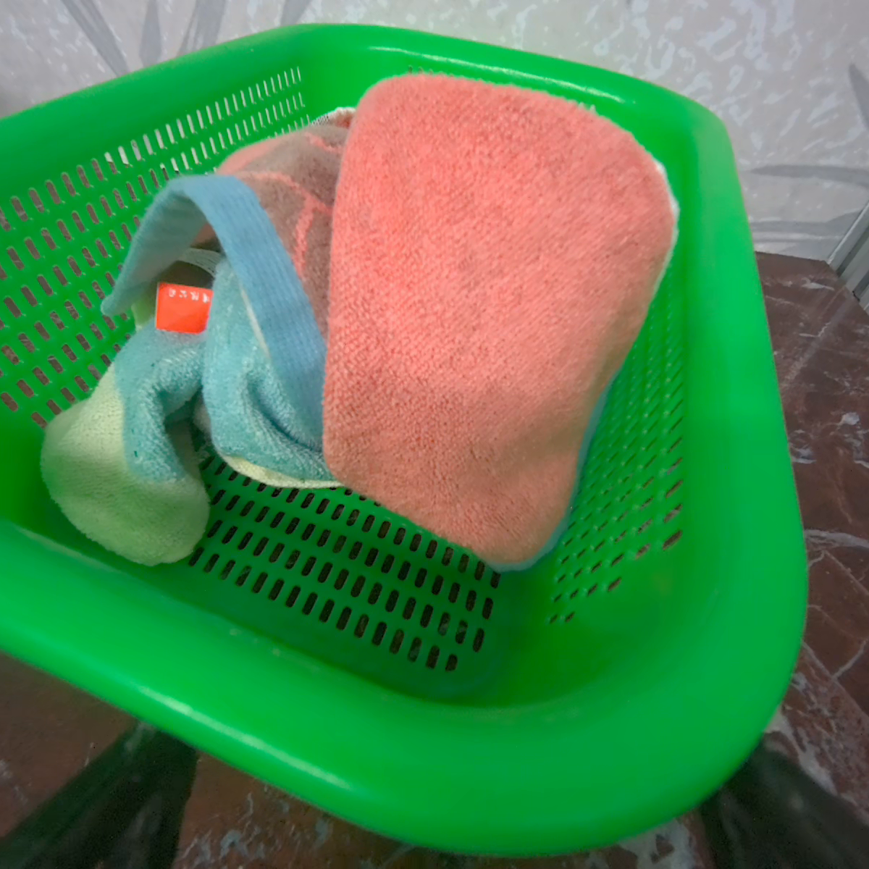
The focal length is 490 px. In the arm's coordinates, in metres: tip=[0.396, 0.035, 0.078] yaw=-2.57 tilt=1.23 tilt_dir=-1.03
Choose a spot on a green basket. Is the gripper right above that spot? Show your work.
Green basket: pixel (521, 713)
Where the gripper would land: (427, 717)
Error right in the image ≈ 0.013 m
Error up in the image ≈ -0.006 m
Image right, in the arm's axes = (cos(yaw), sin(yaw)) = (cos(-2.57), sin(-2.57)) = (-0.841, -0.541)
Image up, in the arm's axes = (-sin(yaw), cos(yaw)) = (0.541, -0.841)
Move = error right · image right + error up · image up = 0.013 · (-0.841, -0.541) + (-0.006) · (0.541, -0.841) = (-0.014, -0.002) m
New position = tip + move = (0.396, 0.035) + (-0.014, -0.002) = (0.382, 0.033) m
Distance to move = √((-0.014)² + (-0.002)²) = 0.014 m
Lined up (within 0.02 m)? 0.014 < 0.02, so yes
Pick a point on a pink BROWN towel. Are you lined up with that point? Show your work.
Pink BROWN towel: pixel (506, 224)
Where the gripper would land: (427, 717)
Error right in the image ≈ 0.019 m
Error up in the image ≈ 0.104 m
Image right, in the arm's axes = (cos(yaw), sin(yaw)) = (cos(-2.57), sin(-2.57)) = (-0.841, -0.541)
Image up, in the arm's axes = (-sin(yaw), cos(yaw)) = (0.541, -0.841)
Move = error right · image right + error up · image up = 0.019 · (-0.841, -0.541) + 0.104 · (0.541, -0.841) = (0.040, -0.098) m
New position = tip + move = (0.396, 0.035) + (0.040, -0.098) = (0.436, -0.063) m
Distance to move = √(0.040² + (-0.098)²) = 0.106 m
Lined up (within 0.02 m)? 0.106 ≥ 0.02, so no
